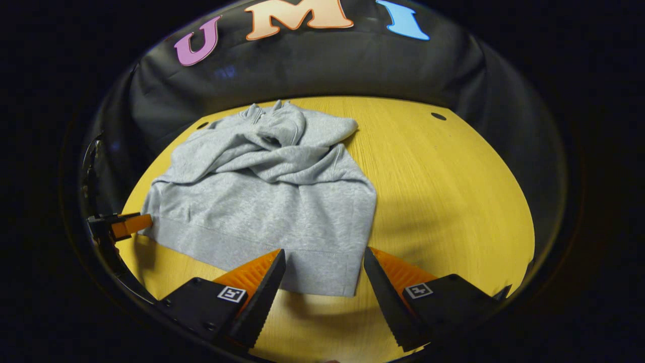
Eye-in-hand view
[request] Any idea how far pixel (x=191, y=210) is from pixel (x=315, y=223)?
A. 3.6 inches
B. 1.6 inches
C. 0.8 inches
D. 7.8 inches
[reply] D.
[request] From the camera's point of view, is pixel (x=296, y=173) more than 4.7 inches away?
A. Yes
B. No
[reply] A.
[request] Length of the straight line joining pixel (x=399, y=242) and pixel (x=321, y=119)?
A. 11.0 inches
B. 6.6 inches
[reply] A.
